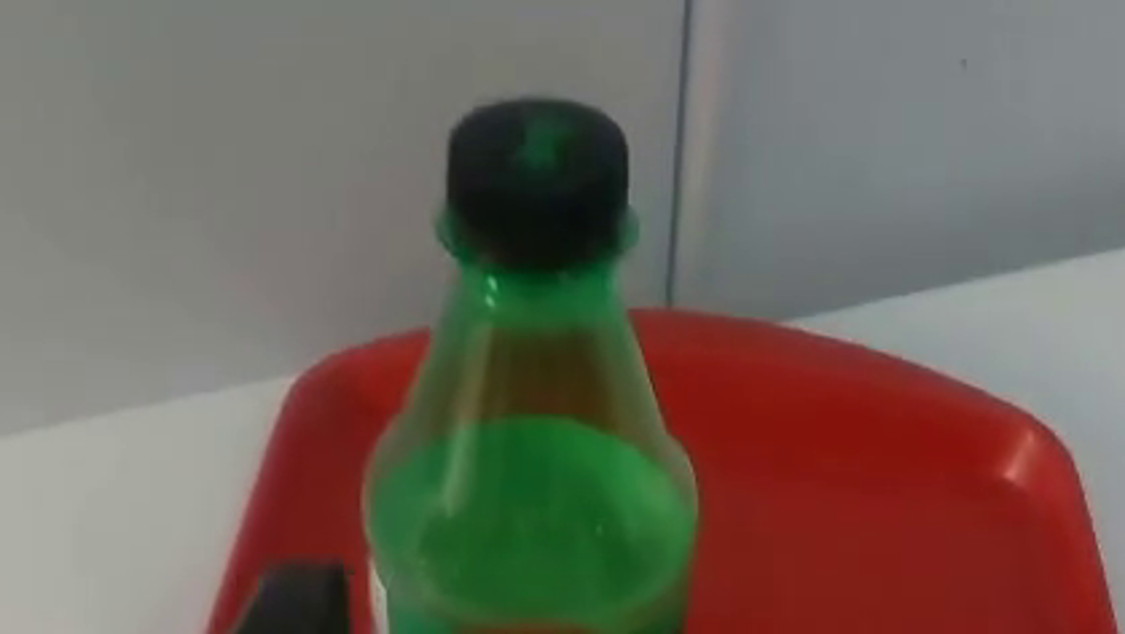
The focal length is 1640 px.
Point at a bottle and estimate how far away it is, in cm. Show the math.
Location: (527, 490)
Edge pixels: (369, 466), (688, 466)
Size in pixels = 688 − 369 = 319 px
Real size ≈ 5.9 cm
Distance from the camera = focal length × real size / size in pixels = 1640 × 5.9 / 319 = 30.3 cm
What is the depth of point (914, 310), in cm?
61.4
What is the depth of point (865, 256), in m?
0.646
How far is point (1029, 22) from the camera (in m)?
0.602
